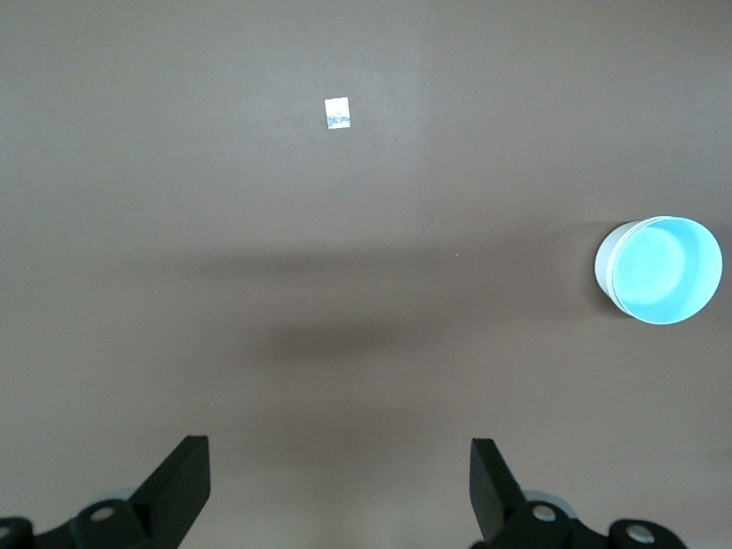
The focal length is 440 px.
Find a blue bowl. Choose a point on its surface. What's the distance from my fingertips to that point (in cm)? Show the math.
Where the fingertips would meet: pixel (341, 447), depth ≈ 16.4 cm
Blue bowl: pixel (667, 269), depth ≈ 52.9 cm
Ahead = object depth − fingertip depth = 52.9 − 16.4 = 36.5 cm
Right of the fingertips ≈ 36.9 cm
Down from the fingertips ≈ -7.4 cm
Straight-line distance = √(ahead² + right² + down²) = √(36.5² + 36.9² + (-7.4)²) = 52.4 cm
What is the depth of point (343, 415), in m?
0.557
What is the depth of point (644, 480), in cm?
61.9
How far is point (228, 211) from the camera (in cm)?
48.5
